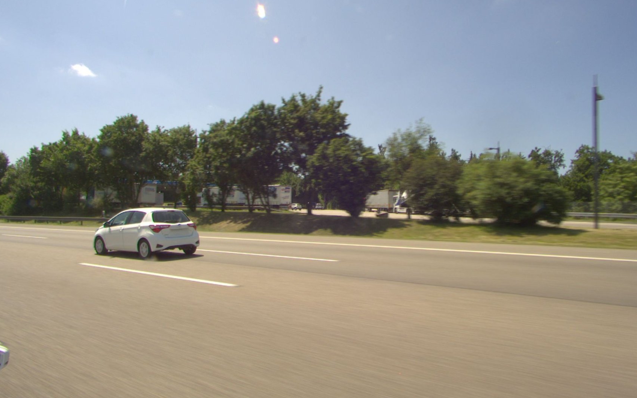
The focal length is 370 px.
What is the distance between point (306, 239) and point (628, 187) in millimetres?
35852

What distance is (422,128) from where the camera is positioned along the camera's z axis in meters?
27.7

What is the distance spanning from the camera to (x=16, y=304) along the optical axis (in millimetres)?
6023

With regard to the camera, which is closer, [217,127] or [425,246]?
[425,246]

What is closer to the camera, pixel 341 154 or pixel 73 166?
pixel 341 154

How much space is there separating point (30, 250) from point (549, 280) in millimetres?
16206

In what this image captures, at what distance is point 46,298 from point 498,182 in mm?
20681

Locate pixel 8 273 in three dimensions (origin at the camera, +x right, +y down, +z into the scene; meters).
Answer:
(-7.22, 1.68, 8.93)

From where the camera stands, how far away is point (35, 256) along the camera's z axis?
12.0m

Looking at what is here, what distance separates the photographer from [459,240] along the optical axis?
16734 mm

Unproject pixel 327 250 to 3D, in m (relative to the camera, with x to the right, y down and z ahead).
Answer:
(0.34, 1.72, 12.81)

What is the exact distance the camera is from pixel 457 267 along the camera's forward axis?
8.95 metres

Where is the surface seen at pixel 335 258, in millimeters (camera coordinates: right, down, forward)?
(509, 1669, 10633)

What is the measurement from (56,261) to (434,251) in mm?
11370

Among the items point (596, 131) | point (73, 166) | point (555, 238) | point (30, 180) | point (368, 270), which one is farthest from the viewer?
point (30, 180)

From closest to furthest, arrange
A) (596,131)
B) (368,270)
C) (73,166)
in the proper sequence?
(368,270) → (596,131) → (73,166)

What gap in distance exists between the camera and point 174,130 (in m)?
43.9

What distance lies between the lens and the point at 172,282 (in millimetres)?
7525

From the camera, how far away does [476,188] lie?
22.1 meters

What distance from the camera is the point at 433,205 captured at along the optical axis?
77.2 feet

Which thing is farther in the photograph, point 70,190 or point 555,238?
point 70,190

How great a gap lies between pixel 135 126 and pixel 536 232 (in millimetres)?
41788

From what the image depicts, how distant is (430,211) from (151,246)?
68.1 feet
